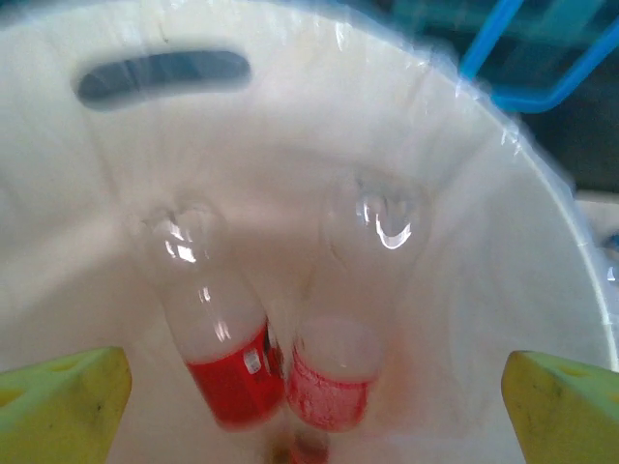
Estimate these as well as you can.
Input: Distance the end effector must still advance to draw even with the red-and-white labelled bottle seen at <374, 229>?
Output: 11.7 cm
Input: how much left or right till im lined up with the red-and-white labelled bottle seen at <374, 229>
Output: right 3.2 cm
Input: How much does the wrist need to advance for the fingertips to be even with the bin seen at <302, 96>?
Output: 13.8 cm
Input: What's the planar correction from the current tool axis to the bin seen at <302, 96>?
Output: left 0.8 cm, then up 4.7 cm
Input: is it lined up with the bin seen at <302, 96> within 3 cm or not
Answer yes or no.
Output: no
